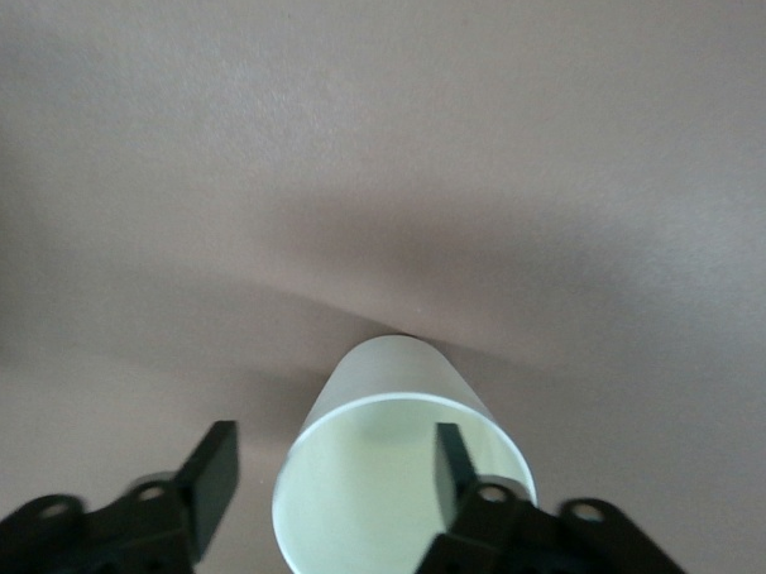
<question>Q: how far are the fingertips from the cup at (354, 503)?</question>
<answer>about 31 millimeters</answer>
